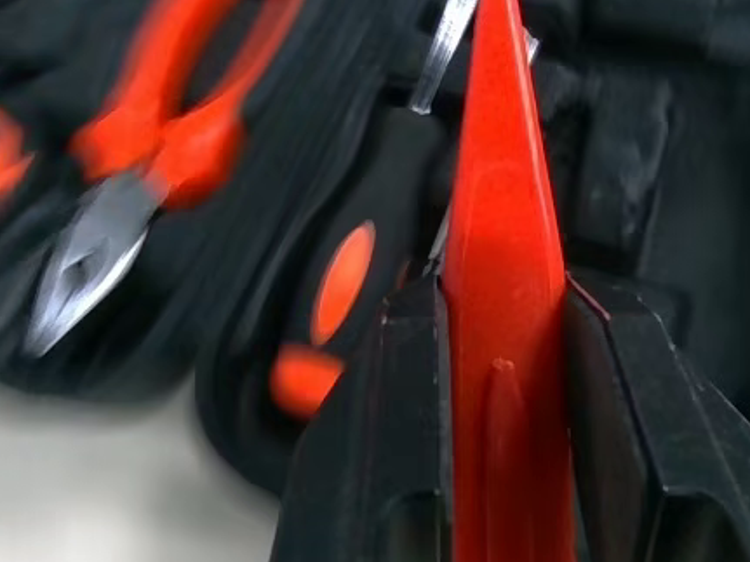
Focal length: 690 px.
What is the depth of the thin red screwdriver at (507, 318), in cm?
8.7
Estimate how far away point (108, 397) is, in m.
0.159
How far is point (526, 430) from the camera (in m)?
0.084
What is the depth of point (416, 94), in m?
0.187
